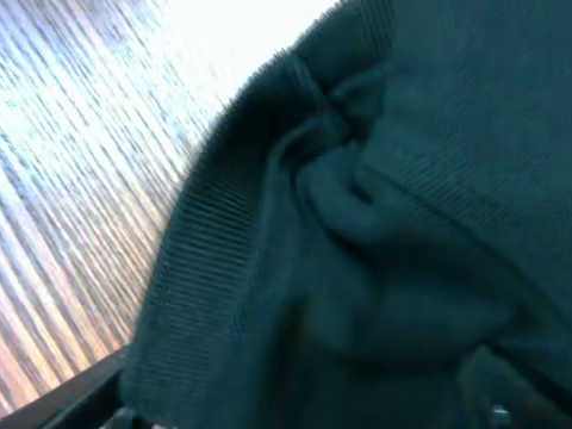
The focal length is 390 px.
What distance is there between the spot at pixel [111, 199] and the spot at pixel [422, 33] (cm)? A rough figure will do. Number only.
9

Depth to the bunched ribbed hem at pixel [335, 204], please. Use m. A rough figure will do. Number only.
0.10

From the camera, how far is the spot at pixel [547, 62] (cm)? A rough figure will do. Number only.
9

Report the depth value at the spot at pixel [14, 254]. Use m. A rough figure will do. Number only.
0.11

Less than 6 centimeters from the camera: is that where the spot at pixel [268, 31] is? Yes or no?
No

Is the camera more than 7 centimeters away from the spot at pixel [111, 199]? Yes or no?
Yes

